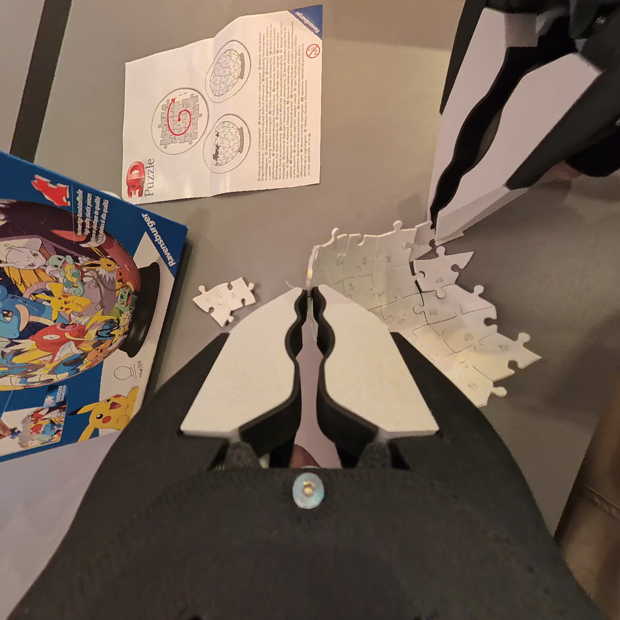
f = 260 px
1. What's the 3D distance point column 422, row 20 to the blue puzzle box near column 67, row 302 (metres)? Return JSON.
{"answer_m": 0.326}
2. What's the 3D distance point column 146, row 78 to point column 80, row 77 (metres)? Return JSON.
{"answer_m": 0.094}
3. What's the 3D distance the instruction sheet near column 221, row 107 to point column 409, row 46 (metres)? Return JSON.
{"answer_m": 0.160}
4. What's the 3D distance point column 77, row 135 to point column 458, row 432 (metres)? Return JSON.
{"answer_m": 0.429}
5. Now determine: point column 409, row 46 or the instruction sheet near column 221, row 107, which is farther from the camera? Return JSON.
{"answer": "instruction sheet near column 221, row 107"}
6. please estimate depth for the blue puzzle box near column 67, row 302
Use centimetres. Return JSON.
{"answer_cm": 17.7}
